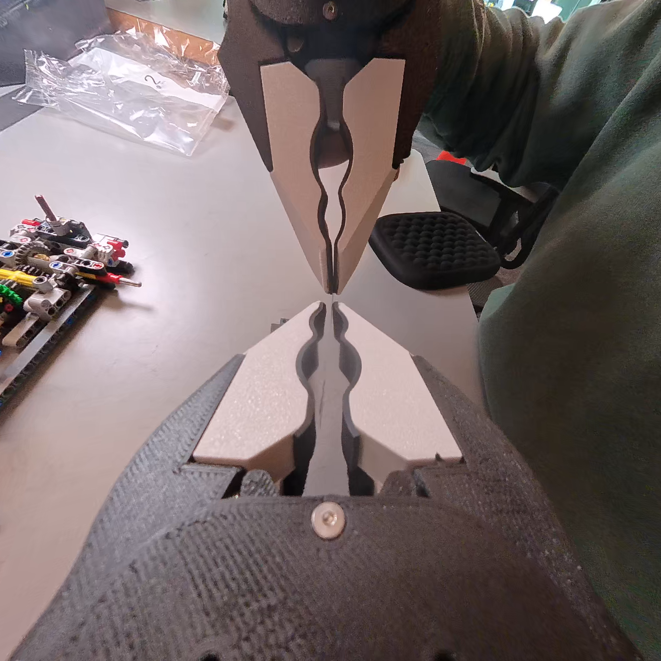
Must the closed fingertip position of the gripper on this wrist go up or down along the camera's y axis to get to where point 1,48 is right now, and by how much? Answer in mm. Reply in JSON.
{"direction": "up", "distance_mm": 342}

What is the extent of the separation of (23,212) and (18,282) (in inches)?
4.83

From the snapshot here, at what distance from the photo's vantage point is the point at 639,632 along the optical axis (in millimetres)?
148

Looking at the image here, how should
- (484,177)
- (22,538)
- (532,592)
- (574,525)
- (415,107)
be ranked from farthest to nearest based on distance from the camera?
(484,177), (574,525), (22,538), (415,107), (532,592)

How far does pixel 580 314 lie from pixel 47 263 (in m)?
0.40

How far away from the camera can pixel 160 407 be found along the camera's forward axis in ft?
0.63

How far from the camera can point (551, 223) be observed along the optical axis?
0.26m

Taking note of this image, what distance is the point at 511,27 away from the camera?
0.763 ft

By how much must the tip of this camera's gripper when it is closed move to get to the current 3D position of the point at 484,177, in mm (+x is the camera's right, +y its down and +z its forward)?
(479, -464, 712)

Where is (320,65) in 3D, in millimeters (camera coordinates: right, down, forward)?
(-5, -123, 128)

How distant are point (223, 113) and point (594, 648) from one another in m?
0.64

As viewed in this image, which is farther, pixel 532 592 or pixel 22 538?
pixel 22 538

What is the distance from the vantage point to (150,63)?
1.373ft

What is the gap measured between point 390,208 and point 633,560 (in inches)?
16.53

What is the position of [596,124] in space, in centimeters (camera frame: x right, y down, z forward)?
(23.3, -18.1, 24.4)

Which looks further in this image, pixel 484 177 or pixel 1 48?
pixel 484 177

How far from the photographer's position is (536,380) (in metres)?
0.22

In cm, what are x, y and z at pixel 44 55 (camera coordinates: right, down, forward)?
(-37.2, -35.7, 36.0)

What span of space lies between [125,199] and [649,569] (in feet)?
1.64

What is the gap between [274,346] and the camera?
100mm

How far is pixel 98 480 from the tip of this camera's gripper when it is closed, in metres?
0.17

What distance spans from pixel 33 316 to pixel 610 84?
48.1 centimetres

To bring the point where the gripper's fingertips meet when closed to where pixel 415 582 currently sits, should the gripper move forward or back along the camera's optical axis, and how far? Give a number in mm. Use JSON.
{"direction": "back", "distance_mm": 110}

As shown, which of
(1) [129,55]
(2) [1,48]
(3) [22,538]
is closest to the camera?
(3) [22,538]

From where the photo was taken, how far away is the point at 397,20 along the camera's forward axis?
0.11 metres

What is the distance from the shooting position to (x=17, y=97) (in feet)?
1.13

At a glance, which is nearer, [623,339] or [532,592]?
[532,592]
